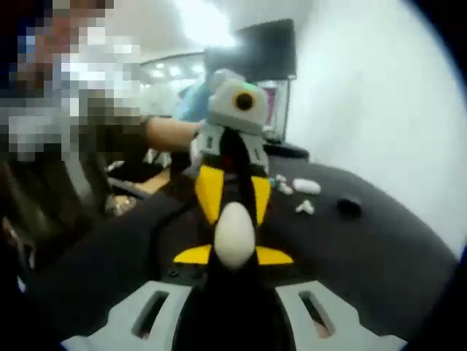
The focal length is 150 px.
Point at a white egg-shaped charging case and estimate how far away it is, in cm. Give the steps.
Position in the image: (234, 235)
Opposite edges: (214, 236), (255, 236)
Span in pixels = 255 - 214 = 41 px
Actual span ≈ 2.9 cm
Distance from the camera = focal length · actual span / span in pixels = 150 · 2.9 / 41 = 10.6 cm
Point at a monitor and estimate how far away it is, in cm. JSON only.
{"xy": [252, 51], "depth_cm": 65.0}
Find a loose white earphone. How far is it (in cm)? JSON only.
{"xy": [304, 208], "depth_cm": 22.2}
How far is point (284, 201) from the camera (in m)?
0.251
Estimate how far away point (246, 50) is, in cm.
66.6
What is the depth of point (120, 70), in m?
1.623
